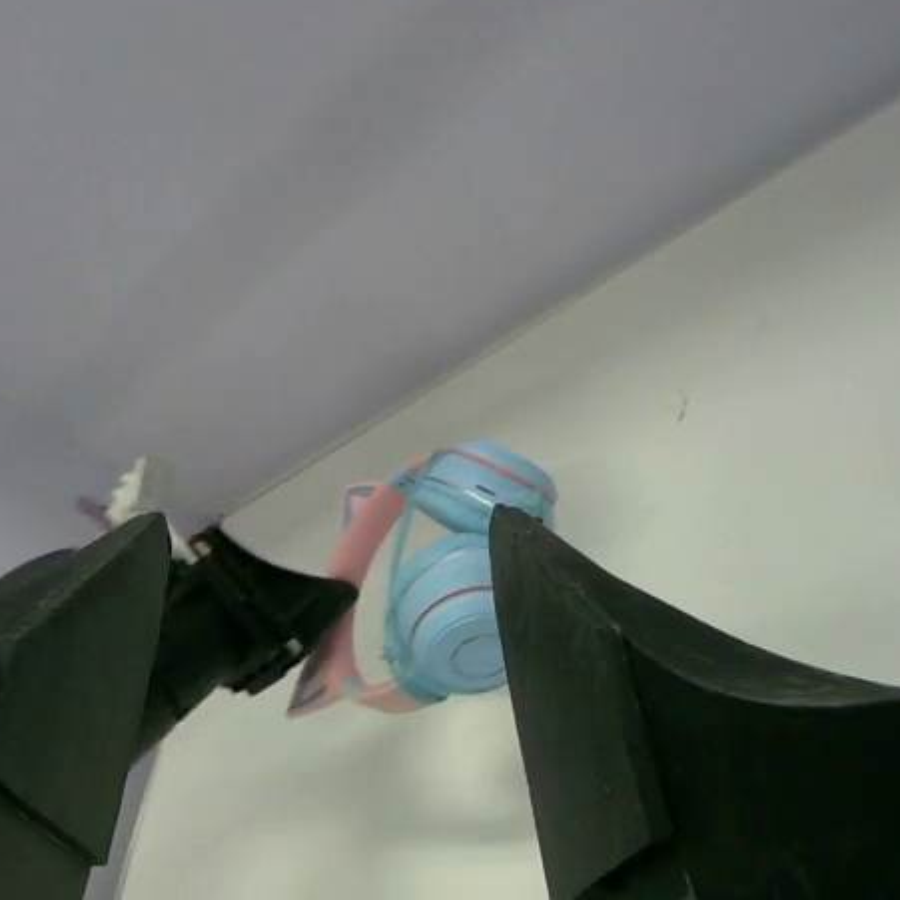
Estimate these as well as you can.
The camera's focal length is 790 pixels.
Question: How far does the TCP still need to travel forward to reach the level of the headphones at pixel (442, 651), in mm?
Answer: Estimated 89 millimetres.

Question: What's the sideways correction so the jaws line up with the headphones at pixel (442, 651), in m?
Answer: Around 0.050 metres to the right.

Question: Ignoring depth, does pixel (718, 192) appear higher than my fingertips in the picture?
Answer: Yes.

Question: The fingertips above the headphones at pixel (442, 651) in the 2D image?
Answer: Yes.

